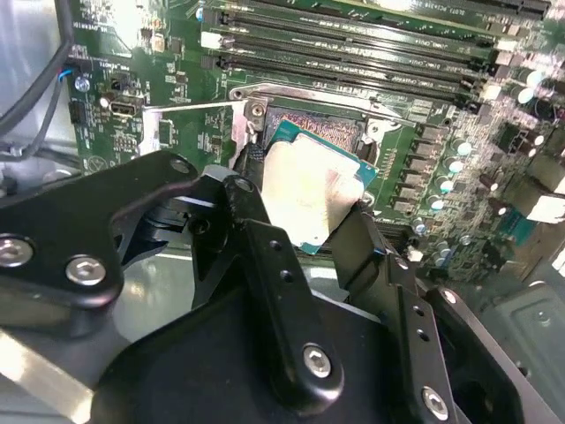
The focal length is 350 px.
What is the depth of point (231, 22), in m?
0.174
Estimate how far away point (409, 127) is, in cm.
21.1
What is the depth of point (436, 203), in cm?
23.1
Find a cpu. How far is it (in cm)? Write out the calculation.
Pixel: (310, 190)
Edges: (264, 167), (347, 213)
Size in the image = √((347 - 264)² + (213 - 167)²) = 95 px
Actual size ≈ 4.0 cm
Depth = focal length · actual size / size in the image = 350 · 4.0 / 95 = 14.7 cm
